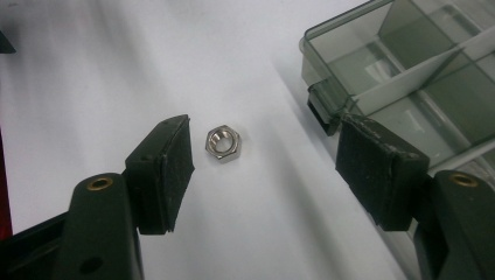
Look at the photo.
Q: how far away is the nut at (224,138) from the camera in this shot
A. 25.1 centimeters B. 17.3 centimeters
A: B
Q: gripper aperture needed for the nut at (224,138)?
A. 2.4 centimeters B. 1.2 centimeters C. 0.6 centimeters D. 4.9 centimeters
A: A
